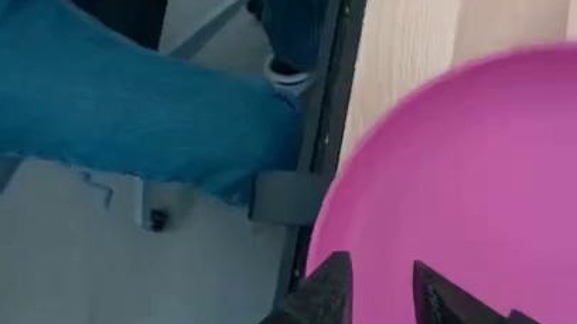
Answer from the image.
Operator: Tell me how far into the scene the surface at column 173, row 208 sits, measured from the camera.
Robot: The camera's distance to the surface at column 173, row 208 comes out to 1.012m.
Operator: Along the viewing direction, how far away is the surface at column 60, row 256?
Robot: The distance from the camera to the surface at column 60, row 256 is 1.103m.
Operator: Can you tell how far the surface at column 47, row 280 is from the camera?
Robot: Measured from the camera, the surface at column 47, row 280 is 1.104m away.
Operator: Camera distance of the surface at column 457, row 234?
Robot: The distance from the camera to the surface at column 457, row 234 is 0.191m.
